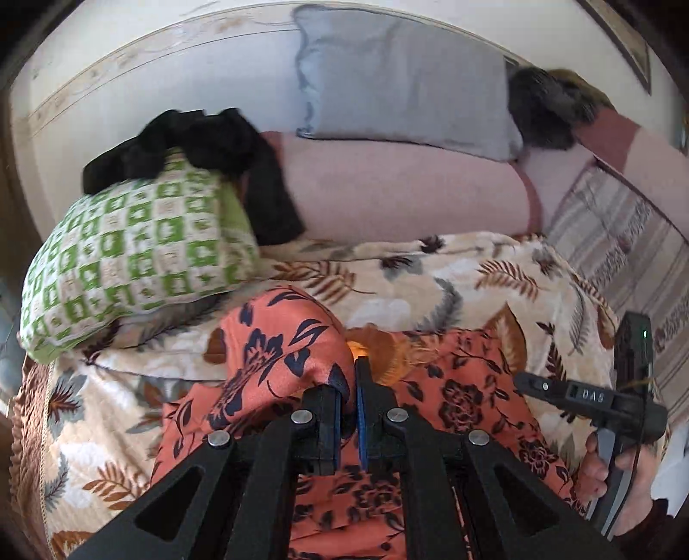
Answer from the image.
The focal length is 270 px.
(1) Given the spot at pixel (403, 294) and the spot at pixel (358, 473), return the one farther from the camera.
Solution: The spot at pixel (403, 294)
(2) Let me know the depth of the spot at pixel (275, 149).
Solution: 18.3 inches
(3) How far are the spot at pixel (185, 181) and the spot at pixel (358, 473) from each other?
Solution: 18.4 inches
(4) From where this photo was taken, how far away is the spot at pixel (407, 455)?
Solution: 2.4 inches
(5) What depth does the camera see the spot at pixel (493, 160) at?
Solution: 22.5 inches
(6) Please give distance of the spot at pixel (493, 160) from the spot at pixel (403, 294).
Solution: 19.6 inches
